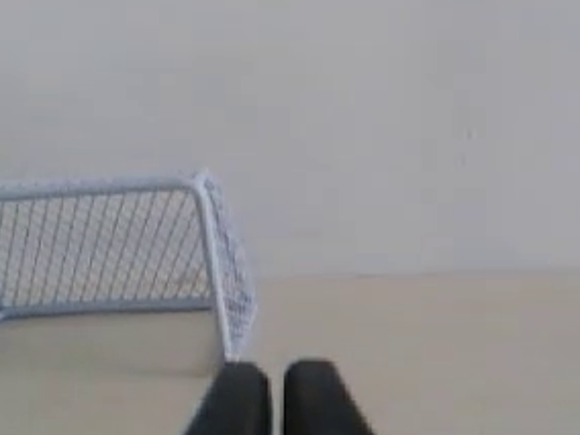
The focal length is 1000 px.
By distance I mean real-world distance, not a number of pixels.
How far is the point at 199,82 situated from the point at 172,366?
19.1 centimetres

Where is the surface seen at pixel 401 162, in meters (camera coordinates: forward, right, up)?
(0.684, 0.076, 0.038)

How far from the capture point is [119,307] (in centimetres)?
72.5

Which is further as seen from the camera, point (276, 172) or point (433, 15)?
point (276, 172)

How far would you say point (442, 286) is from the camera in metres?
0.701

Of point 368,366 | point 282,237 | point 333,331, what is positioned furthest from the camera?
point 282,237

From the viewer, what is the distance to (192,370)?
0.634m

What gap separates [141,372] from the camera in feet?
2.098

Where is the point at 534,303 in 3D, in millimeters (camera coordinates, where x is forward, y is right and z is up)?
(662, 159, -56)

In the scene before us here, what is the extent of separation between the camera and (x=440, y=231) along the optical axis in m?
0.701

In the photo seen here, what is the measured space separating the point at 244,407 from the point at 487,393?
48.9 cm

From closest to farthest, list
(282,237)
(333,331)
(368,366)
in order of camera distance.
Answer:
1. (368,366)
2. (333,331)
3. (282,237)

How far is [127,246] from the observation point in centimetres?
72.9

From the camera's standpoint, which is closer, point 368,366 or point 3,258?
point 368,366

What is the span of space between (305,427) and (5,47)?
64.7 cm

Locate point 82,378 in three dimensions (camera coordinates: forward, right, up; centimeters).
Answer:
(64.4, -13.1, -10.2)

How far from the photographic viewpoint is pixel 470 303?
67.3 cm

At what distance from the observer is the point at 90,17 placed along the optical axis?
67.7cm

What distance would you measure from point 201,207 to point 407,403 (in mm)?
160

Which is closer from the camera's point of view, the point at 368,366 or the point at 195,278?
the point at 368,366

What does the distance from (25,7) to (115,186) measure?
0.585 ft

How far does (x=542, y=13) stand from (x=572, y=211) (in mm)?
138

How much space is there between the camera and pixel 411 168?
0.685 meters
